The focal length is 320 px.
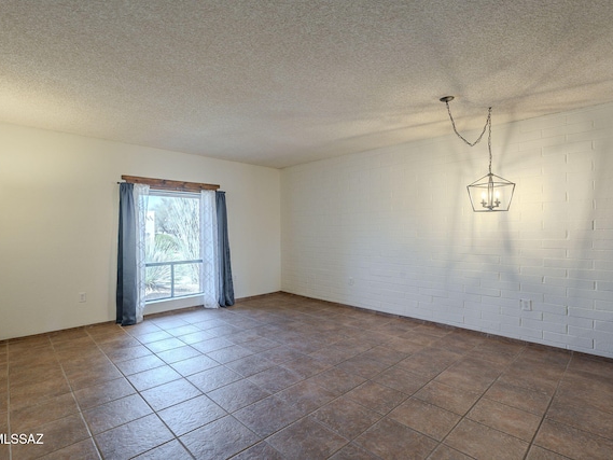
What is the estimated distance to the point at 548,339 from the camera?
3.58 m

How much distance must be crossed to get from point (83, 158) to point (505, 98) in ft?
16.2

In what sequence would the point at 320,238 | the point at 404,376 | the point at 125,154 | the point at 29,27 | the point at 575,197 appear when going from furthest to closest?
the point at 320,238, the point at 125,154, the point at 575,197, the point at 404,376, the point at 29,27

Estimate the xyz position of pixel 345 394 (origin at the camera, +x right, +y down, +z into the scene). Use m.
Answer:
(0.30, 1.30, 2.57)

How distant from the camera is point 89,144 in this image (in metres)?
4.20

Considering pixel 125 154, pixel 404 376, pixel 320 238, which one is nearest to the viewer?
pixel 404 376

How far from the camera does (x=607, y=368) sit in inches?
121

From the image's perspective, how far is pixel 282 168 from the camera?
6.51 metres

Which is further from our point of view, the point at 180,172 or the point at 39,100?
the point at 180,172

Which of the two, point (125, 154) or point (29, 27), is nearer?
point (29, 27)

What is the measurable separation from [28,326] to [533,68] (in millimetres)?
5763

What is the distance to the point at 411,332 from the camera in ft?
13.5

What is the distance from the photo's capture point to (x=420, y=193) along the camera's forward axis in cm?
457

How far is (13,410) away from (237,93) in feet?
10.0

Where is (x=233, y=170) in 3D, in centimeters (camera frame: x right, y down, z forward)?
(-133, -107, 579)

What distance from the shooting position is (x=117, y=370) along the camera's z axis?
2956 millimetres

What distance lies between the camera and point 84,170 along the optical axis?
13.7 feet

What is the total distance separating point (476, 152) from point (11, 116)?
5.39 m

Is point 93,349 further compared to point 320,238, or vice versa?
point 320,238

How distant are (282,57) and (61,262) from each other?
3.77 meters

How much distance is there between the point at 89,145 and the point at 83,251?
1411mm

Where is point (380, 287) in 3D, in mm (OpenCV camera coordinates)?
(1131, 873, 4990)

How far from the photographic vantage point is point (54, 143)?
3.94 m
